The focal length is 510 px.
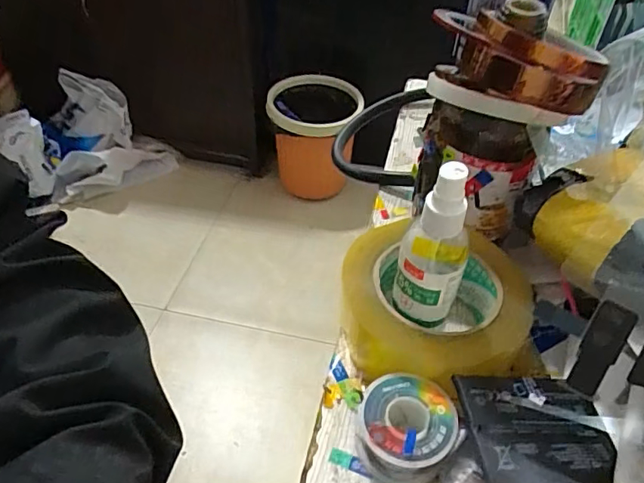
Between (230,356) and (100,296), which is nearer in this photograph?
(100,296)

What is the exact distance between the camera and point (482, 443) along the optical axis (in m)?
0.254

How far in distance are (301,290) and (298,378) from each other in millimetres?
282

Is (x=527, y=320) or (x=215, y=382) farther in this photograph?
(x=215, y=382)

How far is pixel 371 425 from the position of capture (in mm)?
273

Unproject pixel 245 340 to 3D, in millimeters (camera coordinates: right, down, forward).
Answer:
(-184, 238, 1233)

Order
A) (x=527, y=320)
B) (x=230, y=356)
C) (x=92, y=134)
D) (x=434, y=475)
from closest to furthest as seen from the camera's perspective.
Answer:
(x=434, y=475)
(x=527, y=320)
(x=230, y=356)
(x=92, y=134)

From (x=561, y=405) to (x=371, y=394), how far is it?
0.110 m

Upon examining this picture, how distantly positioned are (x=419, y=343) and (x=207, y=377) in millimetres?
955

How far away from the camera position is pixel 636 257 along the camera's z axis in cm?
26.9

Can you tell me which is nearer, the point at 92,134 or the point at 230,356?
the point at 230,356

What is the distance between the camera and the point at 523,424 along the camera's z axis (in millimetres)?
268

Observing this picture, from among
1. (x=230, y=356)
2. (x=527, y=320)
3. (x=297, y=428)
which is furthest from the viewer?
(x=230, y=356)

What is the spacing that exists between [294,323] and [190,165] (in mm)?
693

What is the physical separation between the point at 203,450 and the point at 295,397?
8.38 inches

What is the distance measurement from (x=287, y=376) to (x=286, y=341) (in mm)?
96

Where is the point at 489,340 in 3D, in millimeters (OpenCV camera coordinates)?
(98, 58, 295)

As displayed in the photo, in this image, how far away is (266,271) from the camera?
4.647 ft

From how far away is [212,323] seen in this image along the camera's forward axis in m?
1.263

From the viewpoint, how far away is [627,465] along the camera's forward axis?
25.9 cm

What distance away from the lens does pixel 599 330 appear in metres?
0.253

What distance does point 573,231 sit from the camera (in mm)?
284

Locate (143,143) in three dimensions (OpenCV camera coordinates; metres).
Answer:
(-0.531, -0.294, 1.559)
